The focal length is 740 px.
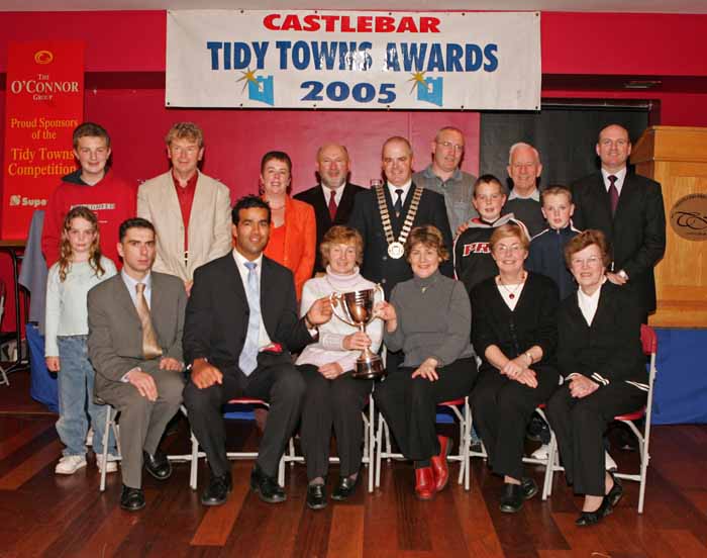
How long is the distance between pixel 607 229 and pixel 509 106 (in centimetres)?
198

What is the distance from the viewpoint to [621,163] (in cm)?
458

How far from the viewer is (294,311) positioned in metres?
3.97

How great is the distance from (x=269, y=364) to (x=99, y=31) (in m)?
3.83

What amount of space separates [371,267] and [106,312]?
155 centimetres

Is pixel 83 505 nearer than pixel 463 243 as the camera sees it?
Yes

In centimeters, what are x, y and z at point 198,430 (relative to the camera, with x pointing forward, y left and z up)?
(361, 76, -74)

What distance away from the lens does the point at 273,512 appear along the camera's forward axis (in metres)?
3.46

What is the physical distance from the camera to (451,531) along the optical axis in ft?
10.6

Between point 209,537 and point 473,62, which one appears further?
point 473,62

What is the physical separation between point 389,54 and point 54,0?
272 centimetres

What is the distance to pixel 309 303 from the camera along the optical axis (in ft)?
12.9

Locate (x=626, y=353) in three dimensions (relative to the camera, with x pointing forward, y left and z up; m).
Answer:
(3.67, -1.36, -0.37)

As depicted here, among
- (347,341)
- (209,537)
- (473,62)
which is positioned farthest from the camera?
(473,62)

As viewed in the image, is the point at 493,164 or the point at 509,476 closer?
the point at 509,476

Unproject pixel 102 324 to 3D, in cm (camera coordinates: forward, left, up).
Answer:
(383, 130, -24)

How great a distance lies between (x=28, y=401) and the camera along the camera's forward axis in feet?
18.4

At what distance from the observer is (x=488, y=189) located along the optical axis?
4176 mm

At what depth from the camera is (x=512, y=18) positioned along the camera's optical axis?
239 inches

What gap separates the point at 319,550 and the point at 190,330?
1.36 metres

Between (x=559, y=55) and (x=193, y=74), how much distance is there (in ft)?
9.95

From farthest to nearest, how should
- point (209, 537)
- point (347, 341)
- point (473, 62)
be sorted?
point (473, 62) > point (347, 341) > point (209, 537)

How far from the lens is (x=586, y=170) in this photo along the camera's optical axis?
6898 mm
